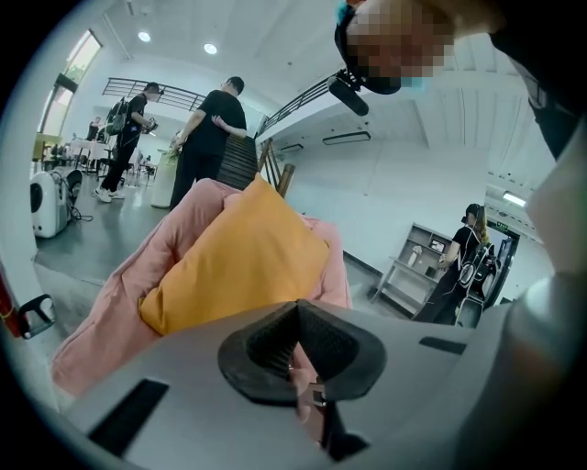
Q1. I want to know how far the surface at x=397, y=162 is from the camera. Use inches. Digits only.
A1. 79.7

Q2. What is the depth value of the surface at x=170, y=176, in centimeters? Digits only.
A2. 144.3

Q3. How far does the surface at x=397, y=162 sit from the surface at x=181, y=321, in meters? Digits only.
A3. 3.157

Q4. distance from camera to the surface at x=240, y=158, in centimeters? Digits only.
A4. 361.0

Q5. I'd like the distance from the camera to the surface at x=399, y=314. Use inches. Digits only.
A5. 62.0

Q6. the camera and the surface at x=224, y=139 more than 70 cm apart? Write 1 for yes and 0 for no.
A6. 1

